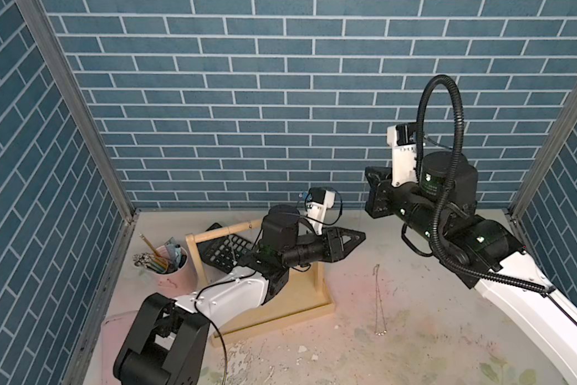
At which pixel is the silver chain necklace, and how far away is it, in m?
(380, 321), 0.999 m
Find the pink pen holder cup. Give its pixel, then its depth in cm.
(172, 269), 94.4 cm
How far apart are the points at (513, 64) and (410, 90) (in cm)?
23.3
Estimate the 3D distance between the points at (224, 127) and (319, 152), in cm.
25.9
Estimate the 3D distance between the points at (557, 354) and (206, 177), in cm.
98.0
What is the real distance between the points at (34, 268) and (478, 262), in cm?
84.5
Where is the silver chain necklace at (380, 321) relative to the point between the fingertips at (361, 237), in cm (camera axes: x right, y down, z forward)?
6.6, 20.3, 15.1
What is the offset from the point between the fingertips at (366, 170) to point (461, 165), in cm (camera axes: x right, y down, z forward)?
9.3, 3.1, -19.8
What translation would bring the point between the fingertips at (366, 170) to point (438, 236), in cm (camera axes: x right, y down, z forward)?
6.6, 12.0, -18.9
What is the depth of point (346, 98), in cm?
98.5
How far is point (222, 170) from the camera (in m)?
1.156
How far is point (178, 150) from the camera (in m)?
1.096
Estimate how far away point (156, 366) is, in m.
0.513
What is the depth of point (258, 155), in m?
1.109
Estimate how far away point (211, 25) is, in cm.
85.9
